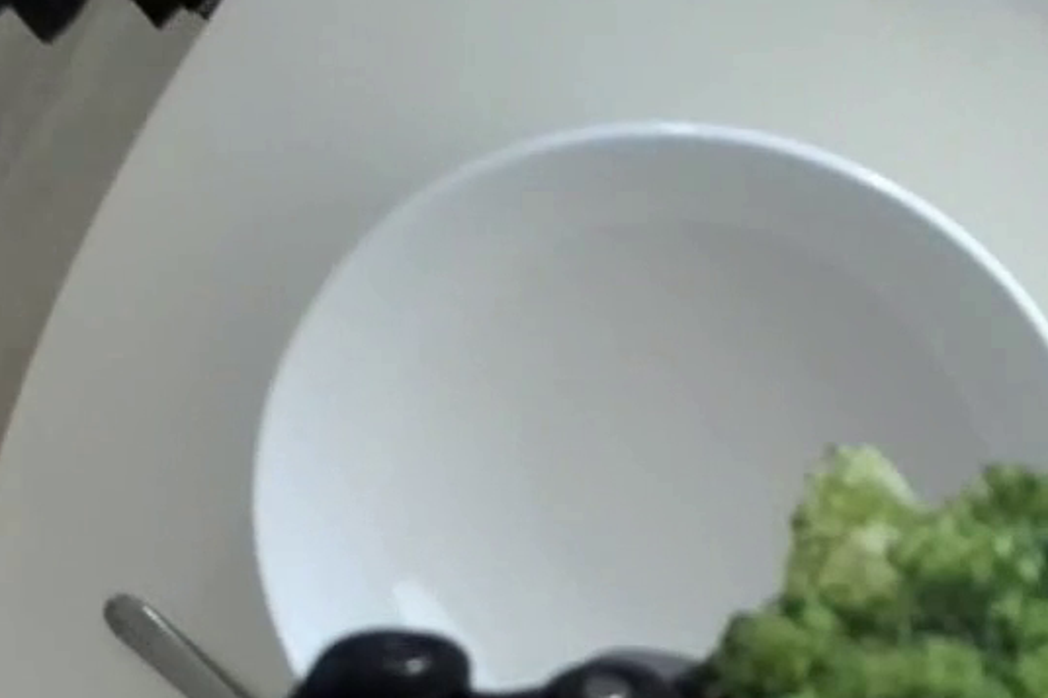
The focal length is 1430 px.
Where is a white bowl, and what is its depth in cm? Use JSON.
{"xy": [657, 304], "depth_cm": 33.1}
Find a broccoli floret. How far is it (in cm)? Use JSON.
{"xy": [970, 685], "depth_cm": 12.1}
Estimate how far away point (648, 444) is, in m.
0.345
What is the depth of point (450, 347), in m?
0.333
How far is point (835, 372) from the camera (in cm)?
32.6
